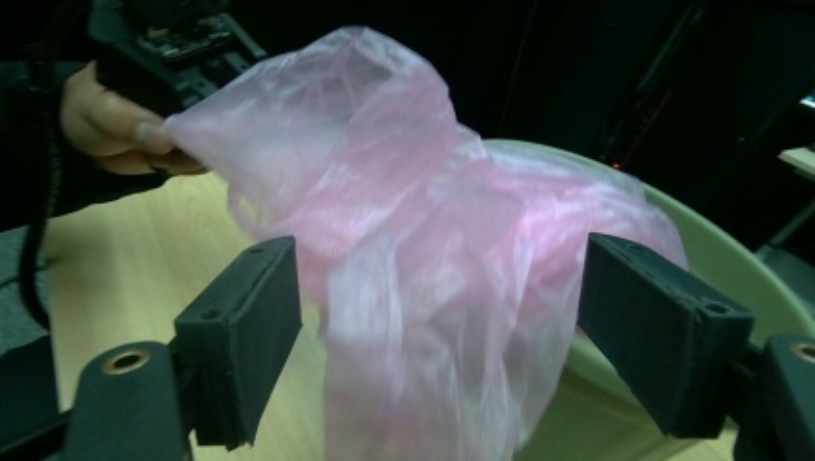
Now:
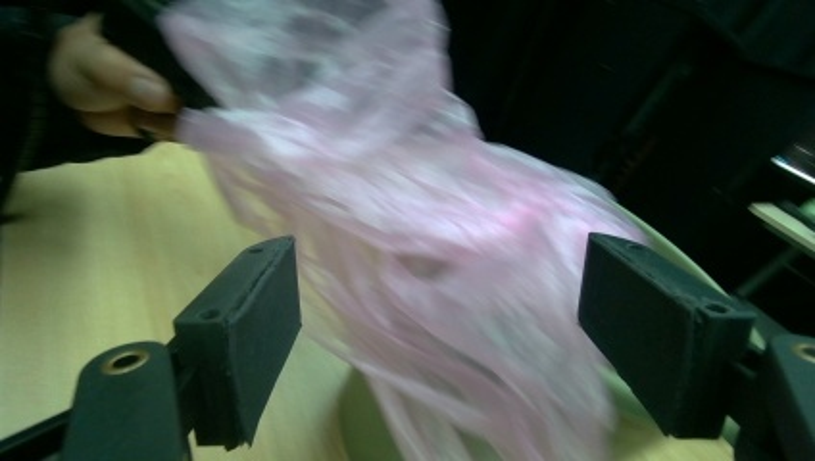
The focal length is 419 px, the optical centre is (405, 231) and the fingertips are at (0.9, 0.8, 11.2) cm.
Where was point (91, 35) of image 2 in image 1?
[93, 84]
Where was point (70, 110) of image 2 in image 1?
[85, 156]
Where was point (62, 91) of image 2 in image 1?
[74, 139]
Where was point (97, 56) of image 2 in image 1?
[101, 106]
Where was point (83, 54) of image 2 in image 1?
[89, 104]
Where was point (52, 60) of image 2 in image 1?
[63, 112]
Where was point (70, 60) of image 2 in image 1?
[77, 110]
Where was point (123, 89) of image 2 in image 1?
[131, 135]
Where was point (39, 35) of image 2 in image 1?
[44, 89]
